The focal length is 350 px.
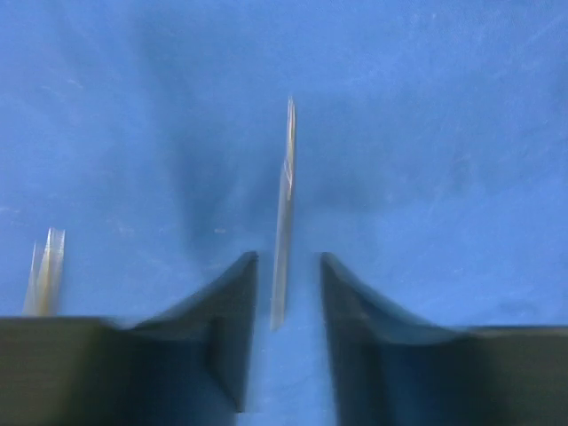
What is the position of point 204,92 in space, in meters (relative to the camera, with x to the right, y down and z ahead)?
(-0.038, -0.056, 0.154)

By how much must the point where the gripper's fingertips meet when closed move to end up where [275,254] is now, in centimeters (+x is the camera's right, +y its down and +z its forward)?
(-0.7, 0.1, 3.9)

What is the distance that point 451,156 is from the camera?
175 mm

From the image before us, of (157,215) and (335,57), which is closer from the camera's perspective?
(335,57)

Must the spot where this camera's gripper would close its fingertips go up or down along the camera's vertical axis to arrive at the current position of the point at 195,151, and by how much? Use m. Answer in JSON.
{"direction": "up", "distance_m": 0.049}

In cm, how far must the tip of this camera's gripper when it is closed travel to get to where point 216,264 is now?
5.5

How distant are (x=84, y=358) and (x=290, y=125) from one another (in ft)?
0.471

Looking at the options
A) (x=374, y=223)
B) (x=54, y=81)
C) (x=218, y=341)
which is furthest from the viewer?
(x=374, y=223)

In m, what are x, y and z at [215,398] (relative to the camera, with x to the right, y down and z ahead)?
(-0.015, 0.035, 0.068)

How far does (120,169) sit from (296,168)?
8.4 cm

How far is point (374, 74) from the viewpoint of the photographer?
0.514ft

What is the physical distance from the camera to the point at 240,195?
6.85 inches

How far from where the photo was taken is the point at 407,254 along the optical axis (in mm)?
195

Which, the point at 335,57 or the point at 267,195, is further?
the point at 267,195

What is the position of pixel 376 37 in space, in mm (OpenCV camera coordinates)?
(37, -79, 151)

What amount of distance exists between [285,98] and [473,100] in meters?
0.090

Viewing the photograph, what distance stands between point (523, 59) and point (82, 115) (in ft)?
0.663

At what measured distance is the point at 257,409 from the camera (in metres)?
0.231

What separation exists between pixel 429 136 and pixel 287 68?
0.076m

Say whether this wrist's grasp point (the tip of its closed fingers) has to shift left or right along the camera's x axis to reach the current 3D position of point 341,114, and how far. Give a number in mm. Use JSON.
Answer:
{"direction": "right", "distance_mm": 25}

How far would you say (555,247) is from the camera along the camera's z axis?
0.201m

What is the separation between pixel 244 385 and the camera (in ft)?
0.350

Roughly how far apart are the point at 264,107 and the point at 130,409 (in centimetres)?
13.9

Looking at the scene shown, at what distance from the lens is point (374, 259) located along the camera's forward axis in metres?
0.194

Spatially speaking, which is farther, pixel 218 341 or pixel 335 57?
pixel 335 57

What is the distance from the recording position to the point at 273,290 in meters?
0.197

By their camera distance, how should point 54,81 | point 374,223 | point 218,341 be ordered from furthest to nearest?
point 374,223 → point 54,81 → point 218,341
